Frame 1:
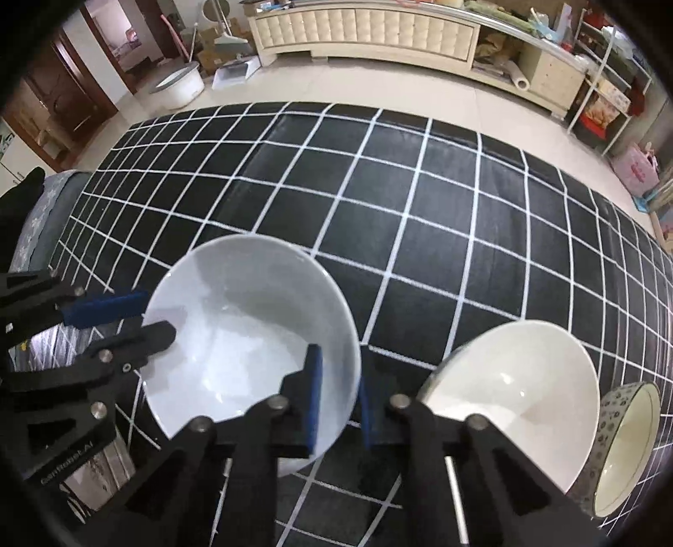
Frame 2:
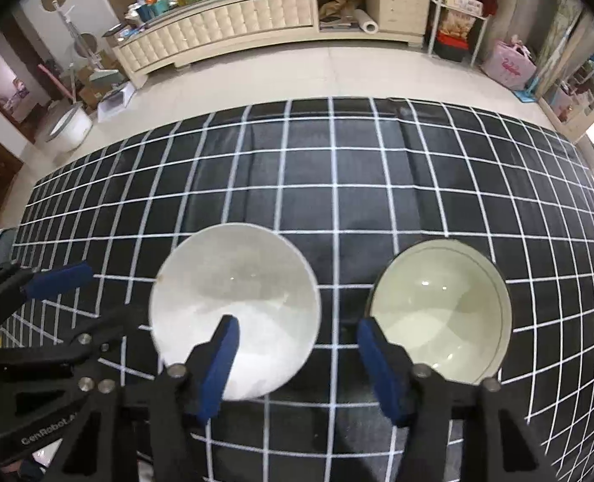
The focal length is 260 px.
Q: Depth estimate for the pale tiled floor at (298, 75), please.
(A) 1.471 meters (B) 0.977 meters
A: B
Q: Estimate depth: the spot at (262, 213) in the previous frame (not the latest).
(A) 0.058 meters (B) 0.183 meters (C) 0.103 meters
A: B
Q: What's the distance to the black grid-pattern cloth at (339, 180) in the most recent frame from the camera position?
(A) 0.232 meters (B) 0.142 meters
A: A
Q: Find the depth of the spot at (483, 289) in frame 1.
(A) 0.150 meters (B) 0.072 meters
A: A
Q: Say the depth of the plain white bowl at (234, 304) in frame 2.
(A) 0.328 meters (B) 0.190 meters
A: B
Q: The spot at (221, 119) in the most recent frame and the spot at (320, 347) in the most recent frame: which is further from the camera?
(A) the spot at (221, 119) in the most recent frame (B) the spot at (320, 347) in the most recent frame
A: A
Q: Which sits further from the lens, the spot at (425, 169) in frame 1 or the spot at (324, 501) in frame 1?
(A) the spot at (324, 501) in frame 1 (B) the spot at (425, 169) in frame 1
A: B
